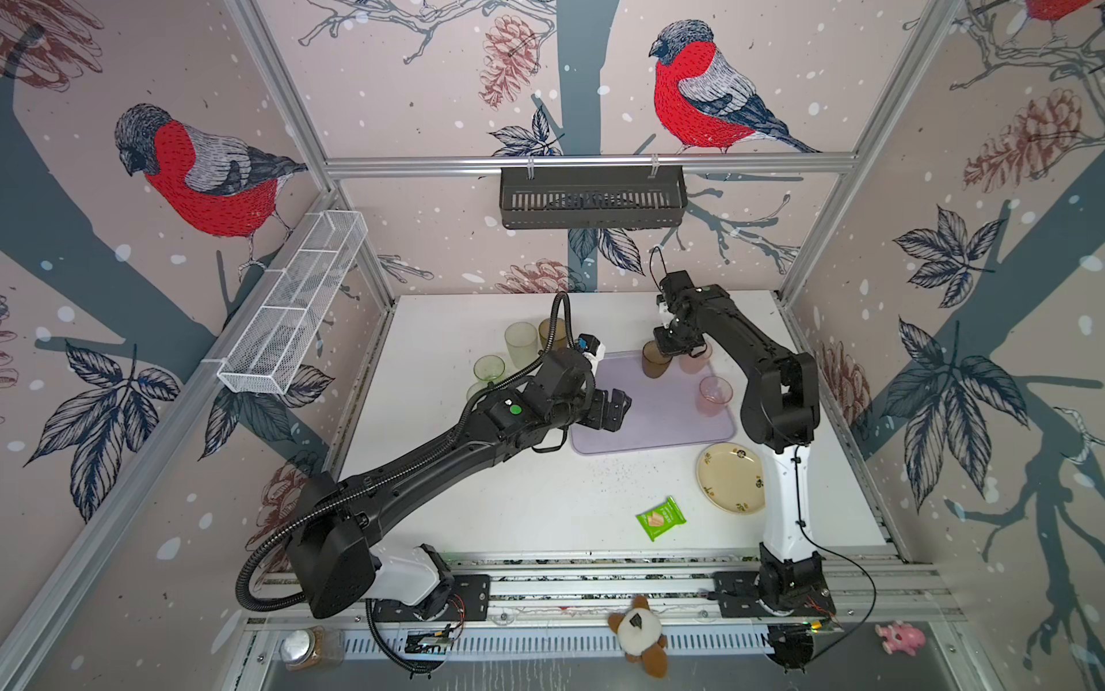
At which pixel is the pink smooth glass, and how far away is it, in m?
(709, 402), 0.922 m
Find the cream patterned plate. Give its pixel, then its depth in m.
(730, 475), 0.873 m
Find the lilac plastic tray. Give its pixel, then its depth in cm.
(664, 410), 98.5 cm
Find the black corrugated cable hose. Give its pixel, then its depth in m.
(540, 358), 0.586 m
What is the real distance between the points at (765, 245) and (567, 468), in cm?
80.2
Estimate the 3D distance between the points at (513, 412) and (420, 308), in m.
0.788
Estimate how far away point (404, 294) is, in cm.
124.1
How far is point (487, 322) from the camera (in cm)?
125.0
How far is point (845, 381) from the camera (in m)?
1.011
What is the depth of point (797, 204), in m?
1.044
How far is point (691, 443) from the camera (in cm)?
91.8
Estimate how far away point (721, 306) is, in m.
0.726
